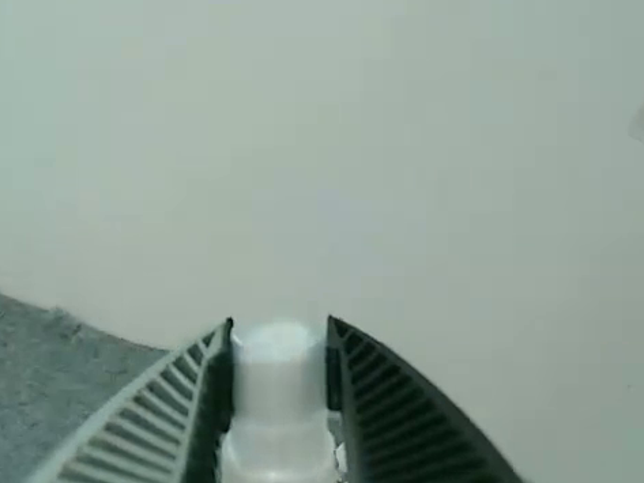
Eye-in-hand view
What's the depth to the point at [582, 245]?
=> 55.2 cm.
From this vantage point, how far off is the point at [208, 353]?
=> 11.3 cm.
What's the depth of the point at [624, 75] in this frame?
=> 47.5 cm.
